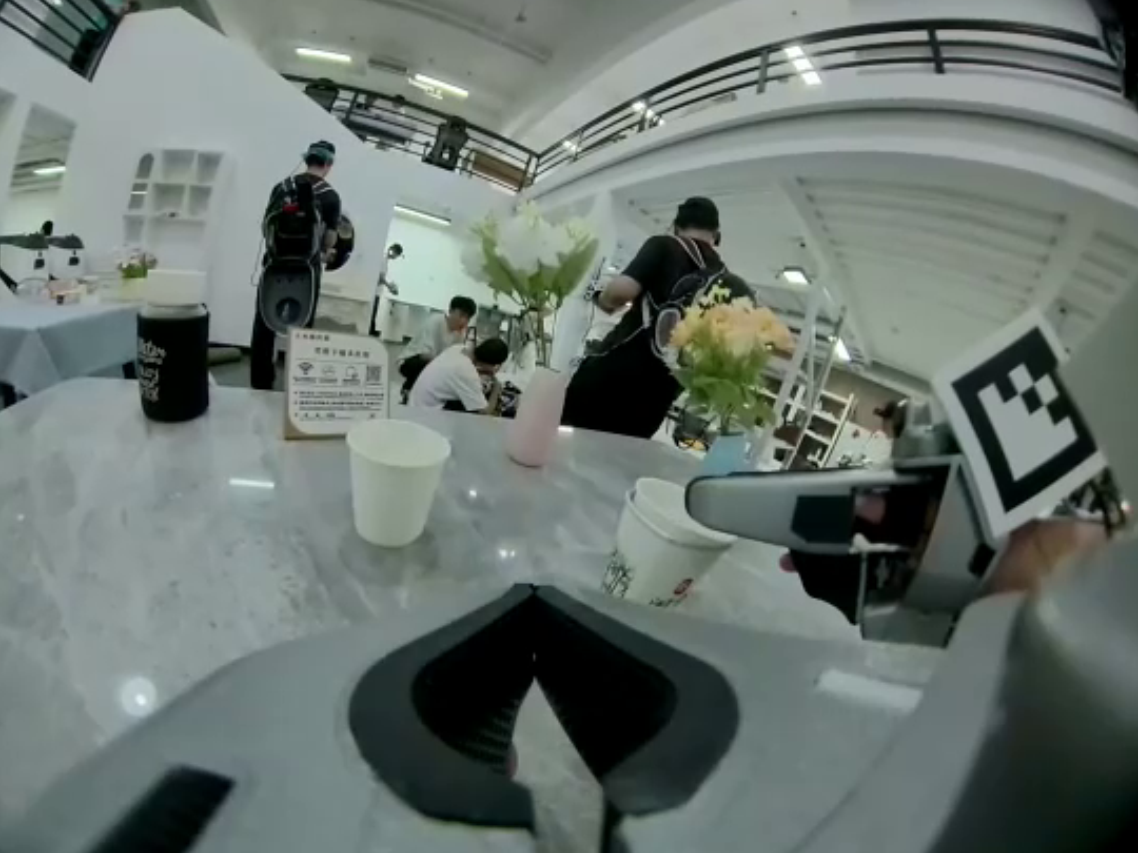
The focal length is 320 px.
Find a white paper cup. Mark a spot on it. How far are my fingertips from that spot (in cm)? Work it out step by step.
Where the fingertips would meet: pixel (558, 576), depth ≈ 11.0 cm
White paper cup: pixel (405, 481), depth ≈ 19.1 cm
Forward = object depth - fingertip depth = 19.1 - 11.0 = 8.1 cm
Right of the fingertips ≈ -9.1 cm
Down from the fingertips ≈ -2.1 cm
Distance = sqrt(forward^2 + right^2 + down^2) = sqrt(8.1^2 + (-9.1)^2 + (-2.1)^2) = 12.4 cm
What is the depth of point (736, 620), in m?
0.223
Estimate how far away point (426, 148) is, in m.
3.433
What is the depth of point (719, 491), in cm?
13.6
